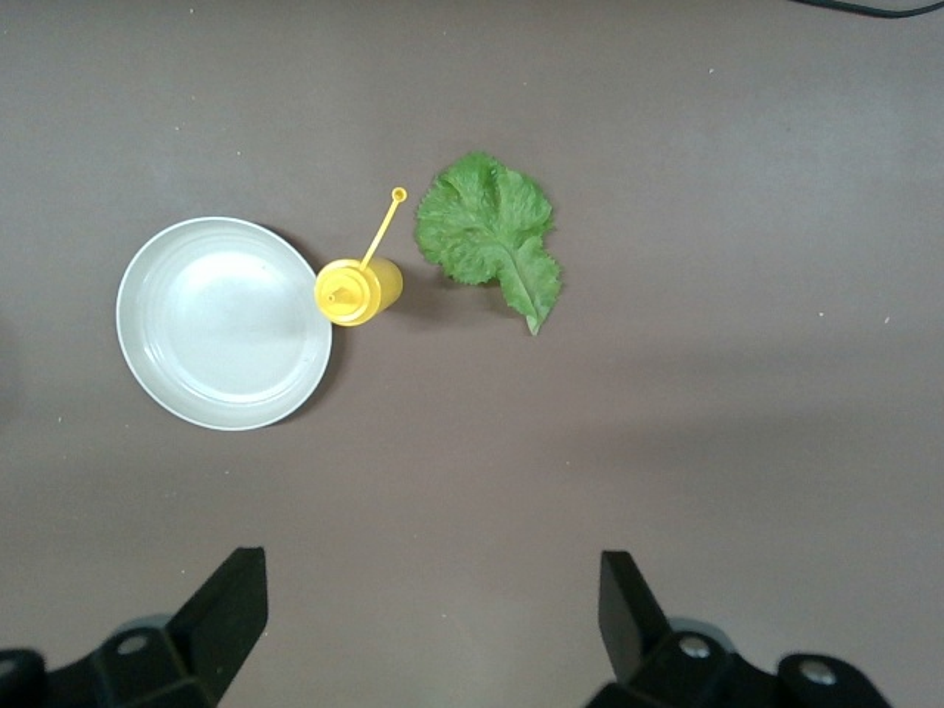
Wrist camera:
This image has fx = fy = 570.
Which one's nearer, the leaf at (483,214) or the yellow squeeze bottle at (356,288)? The yellow squeeze bottle.
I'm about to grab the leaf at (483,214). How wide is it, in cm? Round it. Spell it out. Fourteen centimetres.
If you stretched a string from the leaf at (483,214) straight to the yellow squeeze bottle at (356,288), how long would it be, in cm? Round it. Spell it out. Seventeen centimetres.
